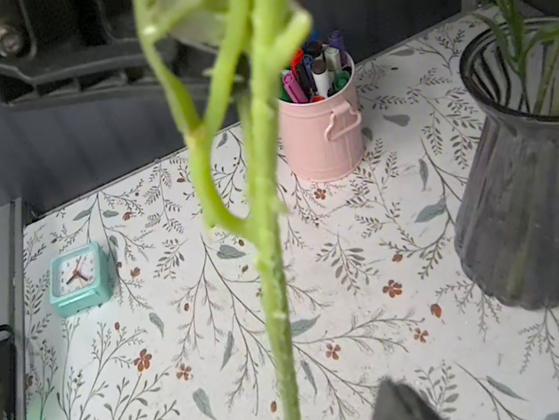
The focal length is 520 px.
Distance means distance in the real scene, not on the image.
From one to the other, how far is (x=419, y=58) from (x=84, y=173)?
0.484 metres

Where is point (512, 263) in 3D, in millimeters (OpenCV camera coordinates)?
(177, 34, 452)

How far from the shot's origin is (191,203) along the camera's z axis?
2.064ft

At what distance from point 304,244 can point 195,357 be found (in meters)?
0.153

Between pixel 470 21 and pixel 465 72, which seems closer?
pixel 465 72

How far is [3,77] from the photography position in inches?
4.66

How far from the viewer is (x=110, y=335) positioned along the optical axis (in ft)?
1.799

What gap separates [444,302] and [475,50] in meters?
0.222

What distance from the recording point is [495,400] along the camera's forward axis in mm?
458

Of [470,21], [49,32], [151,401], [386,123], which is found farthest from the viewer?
[470,21]

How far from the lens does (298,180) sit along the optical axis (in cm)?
61.8

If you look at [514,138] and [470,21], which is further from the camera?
[470,21]

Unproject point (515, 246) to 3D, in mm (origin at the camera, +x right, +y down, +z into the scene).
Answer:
(175, 21, 439)

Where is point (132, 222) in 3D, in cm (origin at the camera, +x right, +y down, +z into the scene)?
(-18.5, 1.3, 62.9)

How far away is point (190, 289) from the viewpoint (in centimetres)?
56.2

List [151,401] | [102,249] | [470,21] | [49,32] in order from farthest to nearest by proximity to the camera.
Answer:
[470,21], [102,249], [151,401], [49,32]

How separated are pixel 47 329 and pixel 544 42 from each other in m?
0.528

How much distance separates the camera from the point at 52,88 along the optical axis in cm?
12.2

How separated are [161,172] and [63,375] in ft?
0.838

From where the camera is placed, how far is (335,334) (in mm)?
508

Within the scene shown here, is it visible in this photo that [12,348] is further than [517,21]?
Yes

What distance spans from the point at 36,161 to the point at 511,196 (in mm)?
566

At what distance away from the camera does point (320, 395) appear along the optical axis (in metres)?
0.480
